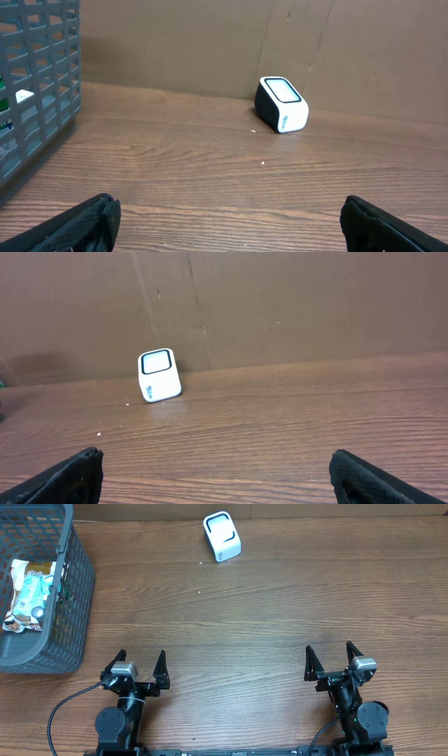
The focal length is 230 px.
Query: Is the grey plastic lattice basket at column 42, row 83 left or right of the gripper, and by how much, in millimeters? Digits only. Positive means right.
Result: -223
Query: remaining fingertip advance to the grey plastic lattice basket at column 42, row 83, in millimeters? Digits only.
Result: 200
